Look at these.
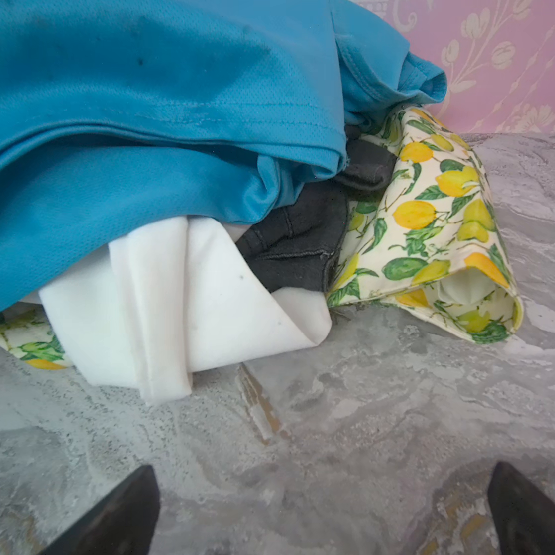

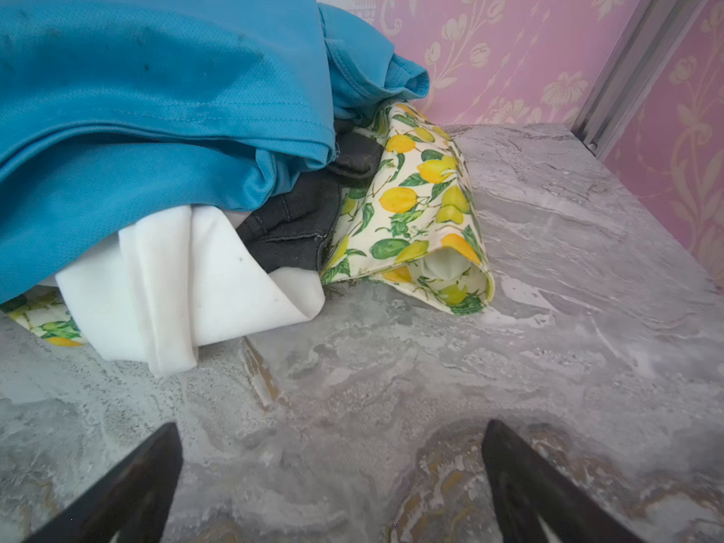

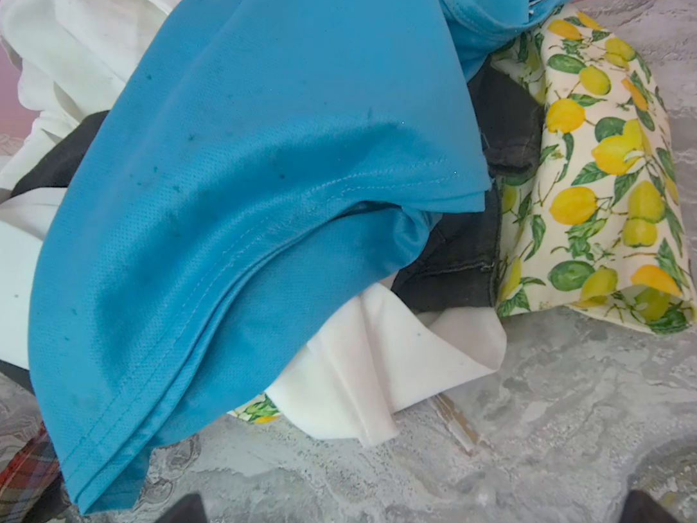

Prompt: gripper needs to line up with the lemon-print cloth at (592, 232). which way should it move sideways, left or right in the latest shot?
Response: right

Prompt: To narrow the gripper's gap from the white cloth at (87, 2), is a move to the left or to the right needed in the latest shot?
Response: left

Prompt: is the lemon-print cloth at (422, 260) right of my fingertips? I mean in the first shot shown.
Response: Yes.

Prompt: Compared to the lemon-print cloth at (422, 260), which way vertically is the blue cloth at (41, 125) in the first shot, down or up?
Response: up

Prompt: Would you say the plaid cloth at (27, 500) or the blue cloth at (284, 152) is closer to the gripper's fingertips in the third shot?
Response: blue cloth

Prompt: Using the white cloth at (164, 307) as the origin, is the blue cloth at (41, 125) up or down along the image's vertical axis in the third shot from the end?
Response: up

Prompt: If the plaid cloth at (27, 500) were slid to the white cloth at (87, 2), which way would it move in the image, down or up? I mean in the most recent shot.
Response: up

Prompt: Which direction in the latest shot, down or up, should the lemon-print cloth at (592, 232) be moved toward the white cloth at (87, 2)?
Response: up

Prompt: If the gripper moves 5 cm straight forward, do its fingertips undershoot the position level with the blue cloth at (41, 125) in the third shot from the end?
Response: Yes.

